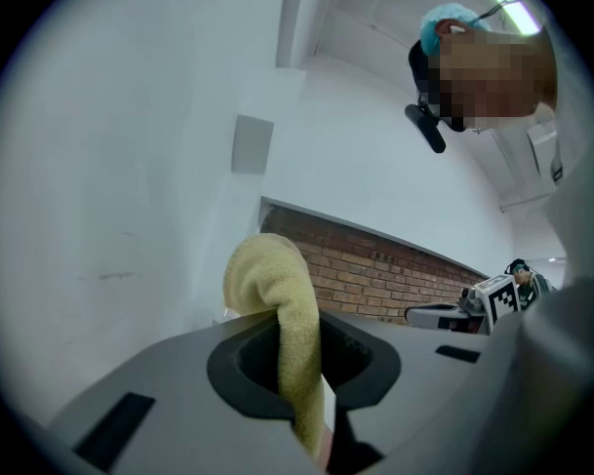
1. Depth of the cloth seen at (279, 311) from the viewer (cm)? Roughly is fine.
9 centimeters
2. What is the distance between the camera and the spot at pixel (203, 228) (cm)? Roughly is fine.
48 centimeters
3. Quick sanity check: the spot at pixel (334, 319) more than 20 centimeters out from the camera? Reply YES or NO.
NO
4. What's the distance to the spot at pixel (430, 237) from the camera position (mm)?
772 millimeters
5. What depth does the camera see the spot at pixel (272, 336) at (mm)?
79 millimeters
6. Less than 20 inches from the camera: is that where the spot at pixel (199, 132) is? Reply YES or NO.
YES
